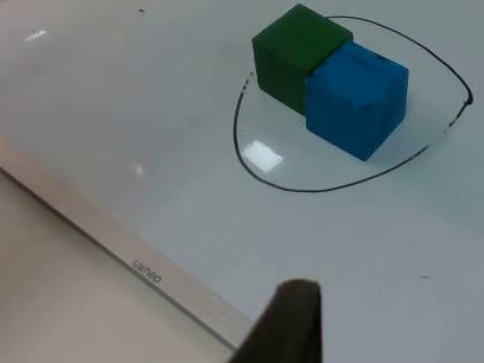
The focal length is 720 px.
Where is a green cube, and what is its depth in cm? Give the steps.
Position in the image: (300, 39)
Endpoints: (267, 93), (318, 14)
Size in pixels = √((318 - 267)² + (93 - 14)²) = 94 px
Physical size ≈ 6.6 cm
Depth = focal length × physical size / size in pixels = 720 × 6.6 / 94 = 50.6 cm
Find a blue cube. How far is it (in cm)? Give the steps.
Position in the image: (356, 93)
Endpoints: (330, 141), (378, 55)
Size in pixels = √((378 - 330)² + (141 - 55)²) = 98 px
Physical size ≈ 6.6 cm
Depth = focal length × physical size / size in pixels = 720 × 6.6 / 98 = 48.5 cm
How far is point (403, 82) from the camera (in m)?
0.474
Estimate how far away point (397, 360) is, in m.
0.394
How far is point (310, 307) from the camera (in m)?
0.105
